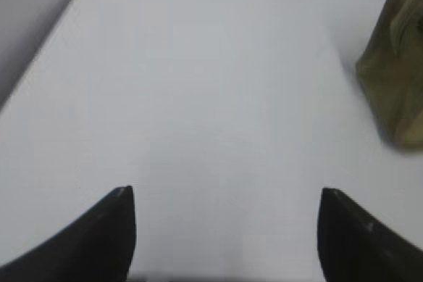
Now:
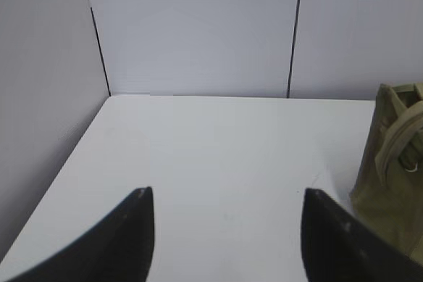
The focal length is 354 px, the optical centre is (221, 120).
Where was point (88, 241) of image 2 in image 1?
on the gripper
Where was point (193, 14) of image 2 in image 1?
out of view
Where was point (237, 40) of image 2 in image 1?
out of view
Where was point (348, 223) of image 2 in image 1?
on the gripper
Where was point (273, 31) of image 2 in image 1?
out of view
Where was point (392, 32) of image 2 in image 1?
out of view
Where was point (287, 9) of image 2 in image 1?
out of view
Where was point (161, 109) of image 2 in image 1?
out of view
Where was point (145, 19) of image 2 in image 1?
out of view
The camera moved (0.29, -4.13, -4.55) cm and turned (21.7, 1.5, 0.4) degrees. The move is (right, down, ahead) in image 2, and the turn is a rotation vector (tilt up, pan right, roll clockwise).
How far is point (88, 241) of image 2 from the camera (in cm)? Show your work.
Same point in image 1: it moves with the camera, so can't triangulate
Depth by eye: about 8.4 cm
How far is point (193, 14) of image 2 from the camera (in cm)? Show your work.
Same point in image 1: out of view, so can't triangulate
Depth by eye: about 63.0 cm
